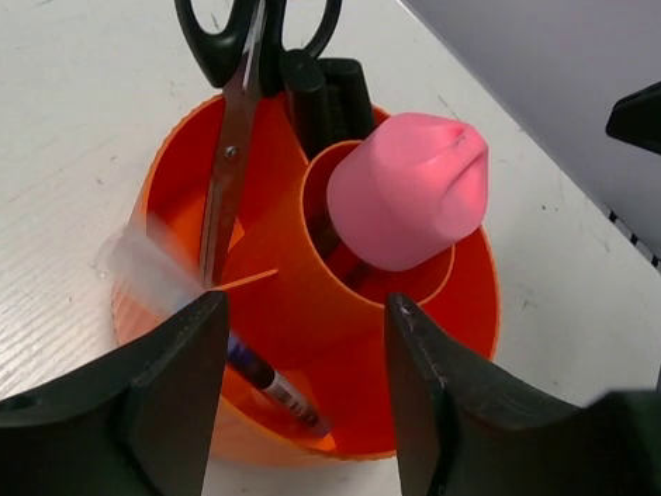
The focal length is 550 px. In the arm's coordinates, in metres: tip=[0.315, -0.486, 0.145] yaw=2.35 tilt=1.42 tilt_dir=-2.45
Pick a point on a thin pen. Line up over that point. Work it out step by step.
Thin pen: at (272, 388)
Where the gripper would land: (242, 349)
Error right in the picture ≈ 0.017 m
Error up in the picture ≈ -0.008 m
Picture right, in the arm's axes = (cos(yaw), sin(yaw)) = (cos(2.35), sin(2.35)) = (-0.703, 0.711)
Picture up, in the arm's axes = (-sin(yaw), cos(yaw)) = (-0.711, -0.703)
Move = error right × picture right + error up × picture up = 0.017 × (-0.703, 0.711) + (-0.008) × (-0.711, -0.703) = (-0.006, 0.018) m
Goal = tip + move = (0.315, -0.486) + (-0.006, 0.018) = (0.309, -0.468) m
Distance to move = √((-0.006)² + 0.018²) = 0.019 m
Lined up before moving (within 0.02 m)? 0.019 < 0.02, so yes
